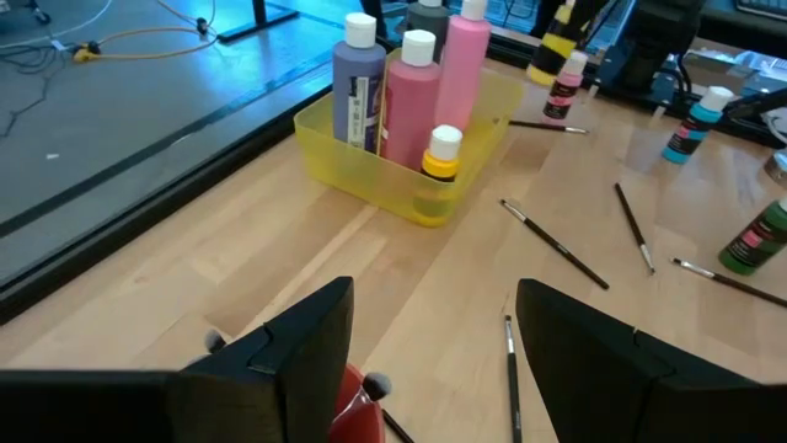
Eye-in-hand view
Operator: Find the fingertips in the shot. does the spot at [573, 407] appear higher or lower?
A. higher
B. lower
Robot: B
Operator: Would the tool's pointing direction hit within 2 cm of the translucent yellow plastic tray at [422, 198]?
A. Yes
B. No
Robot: B
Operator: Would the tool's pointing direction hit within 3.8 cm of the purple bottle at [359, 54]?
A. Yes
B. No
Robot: B
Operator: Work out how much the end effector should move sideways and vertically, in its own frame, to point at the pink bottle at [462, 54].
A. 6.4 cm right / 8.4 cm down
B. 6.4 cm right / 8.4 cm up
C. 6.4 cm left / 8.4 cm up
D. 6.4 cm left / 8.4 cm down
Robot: B
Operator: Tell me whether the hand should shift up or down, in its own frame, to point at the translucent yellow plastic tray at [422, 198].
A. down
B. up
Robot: A
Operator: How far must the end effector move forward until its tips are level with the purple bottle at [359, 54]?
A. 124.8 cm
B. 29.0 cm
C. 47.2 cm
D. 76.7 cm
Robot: B
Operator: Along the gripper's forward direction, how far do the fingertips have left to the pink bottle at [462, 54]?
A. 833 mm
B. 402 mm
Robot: B
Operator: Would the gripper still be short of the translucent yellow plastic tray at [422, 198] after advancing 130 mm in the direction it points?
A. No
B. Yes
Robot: B
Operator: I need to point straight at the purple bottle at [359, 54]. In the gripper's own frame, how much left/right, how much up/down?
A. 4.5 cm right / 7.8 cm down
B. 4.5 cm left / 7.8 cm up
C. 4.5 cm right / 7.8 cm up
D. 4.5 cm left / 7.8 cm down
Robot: B
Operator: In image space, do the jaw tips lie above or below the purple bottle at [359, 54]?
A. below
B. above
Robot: A
